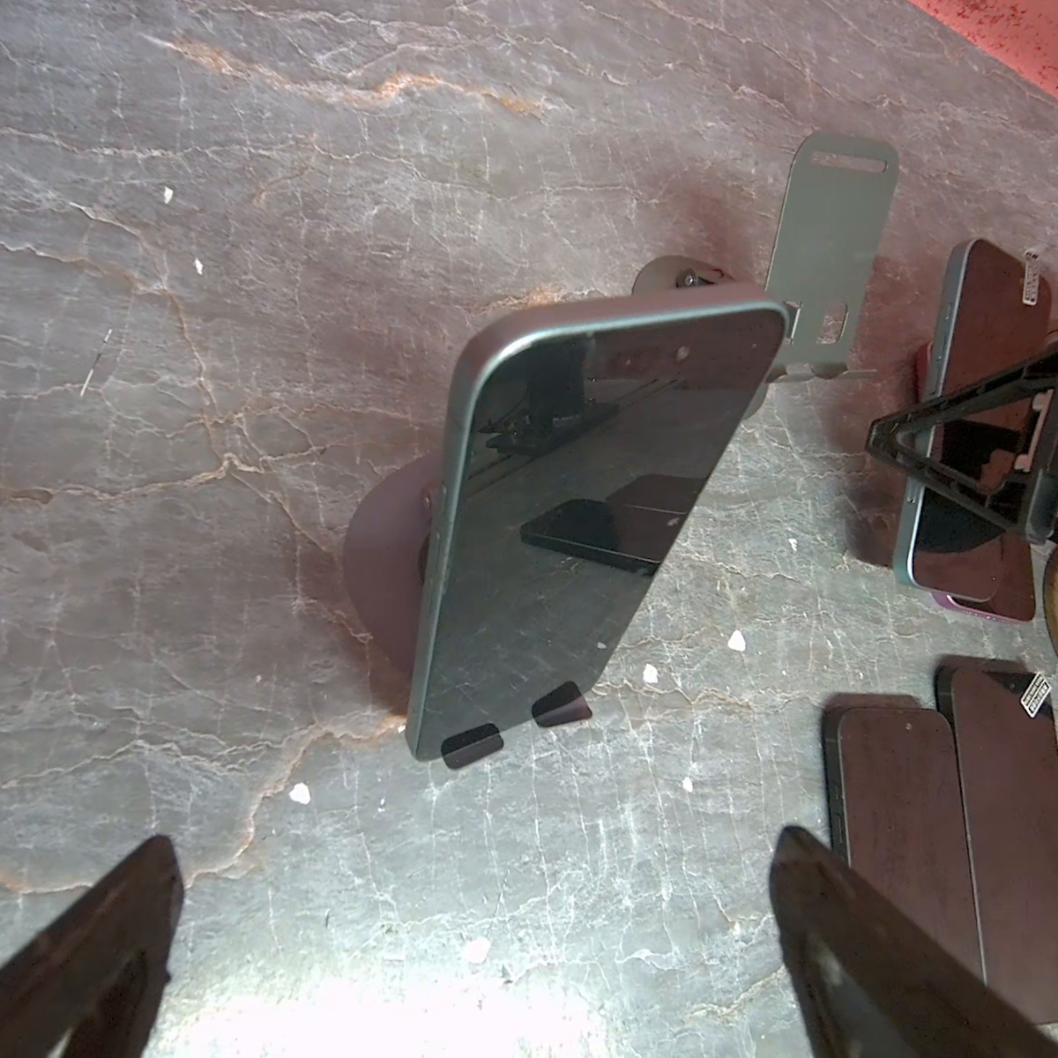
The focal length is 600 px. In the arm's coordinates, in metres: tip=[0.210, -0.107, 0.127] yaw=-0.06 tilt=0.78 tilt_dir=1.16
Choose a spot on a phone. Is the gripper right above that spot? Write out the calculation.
Phone: at (602, 394)
Where the gripper would land: (357, 776)
Offset right in the image ≈ 0.020 m
Offset up in the image ≈ 0.072 m
Image right, in the arm's axes = (cos(yaw), sin(yaw)) = (cos(-0.06), sin(-0.06)) = (0.998, -0.060)
Image up, in the arm's axes = (-sin(yaw), cos(yaw)) = (0.060, 0.998)
Move = offset right * image right + offset up * image up = 0.020 * (0.998, -0.060) + 0.072 * (0.060, 0.998) = (0.024, 0.071) m
Target = tip + move = (0.210, -0.107) + (0.024, 0.071) = (0.234, -0.036) m
Length of the move = sqrt(0.024^2 + 0.071^2) = 0.075 m
Lined up (within 0.02 m)? 0.075 >= 0.02, so no
